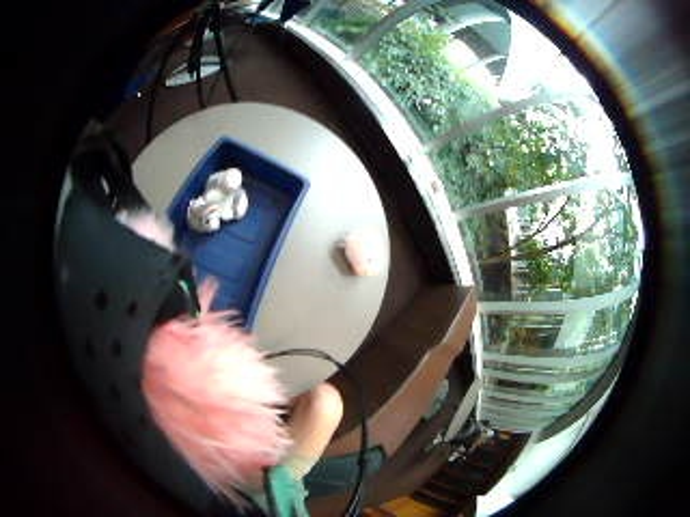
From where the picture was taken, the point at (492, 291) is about 1452 millimeters away.
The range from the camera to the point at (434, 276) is 1478 millimeters.
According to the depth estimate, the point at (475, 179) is 1093 millimeters from the camera.
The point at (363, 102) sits 982 millimeters from the camera.
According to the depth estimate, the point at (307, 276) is 426 millimeters from the camera.
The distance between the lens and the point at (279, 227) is 352 millimeters.
